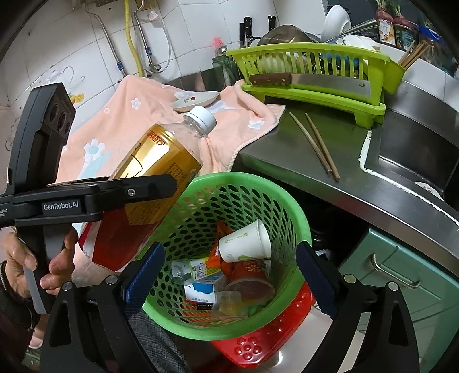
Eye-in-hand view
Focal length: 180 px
With respect to the carton at 200,290, what is the relative position of the small bottle at 189,267 along the camera's left/right, up/down and forward/back axes? (Unit: mm) Left 20 mm / up 43 mm / forward 9 mm
Which way, up or down in the image, would the red cup at 249,278 have to slide to end up at the lime dish rack at 309,72? Up
Moving the red cup at 249,278 toward the peach towel at 137,115: up or down, as seen in the picture? Up
Does the paper cup at 246,244 exceed the width that fits between gripper fingers opened to 80 mm? Return a boolean. False
In the camera view, which way is the carton at 200,290 from the lime dish rack at 309,72: left or right? Left
Which horizontal direction in the frame leads the peach towel at 137,115 to the red cup at 249,278? Right
Camera-relative depth: does the paper cup at 246,244 move closer or farther to get to the peach towel at 137,115? Farther
To bring the paper cup at 246,244 to the peach towel at 137,115, is the motion to the right or to the left in the image? Left
